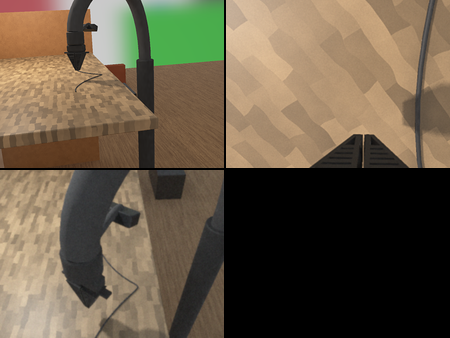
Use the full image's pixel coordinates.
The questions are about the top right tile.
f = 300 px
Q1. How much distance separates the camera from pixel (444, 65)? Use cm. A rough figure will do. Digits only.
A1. 19

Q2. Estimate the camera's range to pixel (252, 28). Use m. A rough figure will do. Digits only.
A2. 0.20

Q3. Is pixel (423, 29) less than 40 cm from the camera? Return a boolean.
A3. True

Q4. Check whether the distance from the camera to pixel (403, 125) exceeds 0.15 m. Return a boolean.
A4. True

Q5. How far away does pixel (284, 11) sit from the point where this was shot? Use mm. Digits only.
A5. 190

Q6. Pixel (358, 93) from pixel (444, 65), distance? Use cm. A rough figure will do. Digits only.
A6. 6

